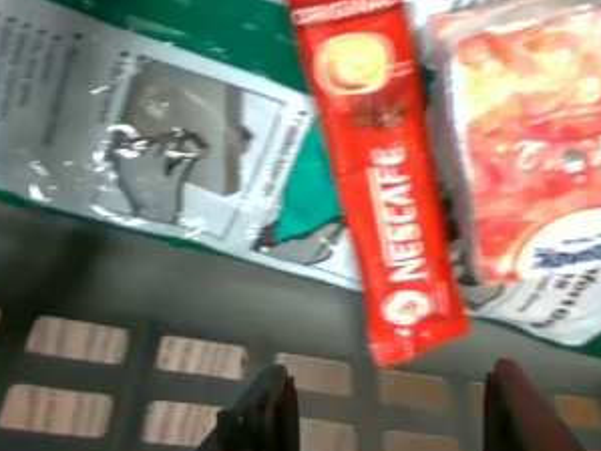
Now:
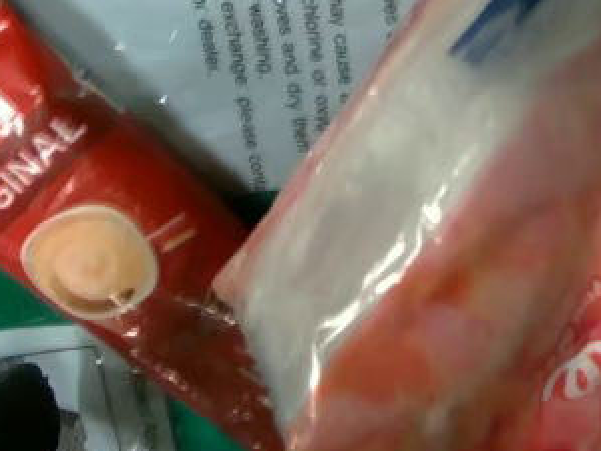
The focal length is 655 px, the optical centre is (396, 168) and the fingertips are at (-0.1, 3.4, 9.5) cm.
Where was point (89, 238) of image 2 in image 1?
[367, 51]
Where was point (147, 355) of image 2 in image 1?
[338, 120]
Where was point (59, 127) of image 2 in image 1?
out of view
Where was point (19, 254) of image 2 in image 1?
[326, 41]
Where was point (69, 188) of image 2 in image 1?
[378, 23]
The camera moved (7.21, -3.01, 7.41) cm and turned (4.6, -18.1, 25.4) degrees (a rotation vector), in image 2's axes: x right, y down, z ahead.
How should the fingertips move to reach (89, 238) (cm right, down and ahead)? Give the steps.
In image 1: (367, 51)
Lens distortion: small
Corrected for the turn = (367, 51) rotated by (-4.6, 18.1, -25.4) degrees = (533, 79)
Parallax in x = 533 - 89 = 444 px
Pixels from centre = 533 - 396 = 137 px
Depth = (focal length · move right - pixels from centre · move ahead) / parallax = (655 · 7.21 - 137 · 7.41) / 444 = (4722.55 - 1015.17) / 444 = 3707.38 / 444 = 8.3 cm
Right of the camera = (x - centre x) · depth / focal length = (89 - 396) · 8.3 / 655 = -3.9 cm
Down from the camera = (y - centre y) · depth / focal length = (238 - 168) · 8.3 / 655 = 0.9 cm
Offset = (right, down, depth) - fingertips = (-3.9, 0.9, 8.3) - (-0.1, 3.4, 9.5) = (-3.8, -2.5, -1.2) cm
Between the fingers? no
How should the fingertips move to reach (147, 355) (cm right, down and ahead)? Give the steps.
In image 1: (338, 120)
Lens distortion: small
Corrected for the turn = (338, 120) rotated by (-4.6, 18.1, -25.4) degrees = (537, 155)
Parallax in x = 537 - 147 = 390 px
Pixels from centre = 537 - 396 = 141 px
Depth = (focal length · move right - pixels from centre · move ahead) / parallax = (655 · 7.21 - 141 · 7.41) / 390 = (4722.55 - 1044.81) / 390 = 3677.74 / 390 = 9.4 cm
Right of the camera = (x - centre x) · depth / focal length = (147 - 396) · 9.4 / 655 = -3.6 cm
Down from the camera = (y - centre y) · depth / focal length = (355 - 168) · 9.4 / 655 = 2.7 cm
Offset = (right, down, depth) - fingertips = (-3.6, 2.7, 9.4) - (-0.1, 3.4, 9.5) = (-3.5, -0.7, -0.1) cm
Between the fingers? maybe
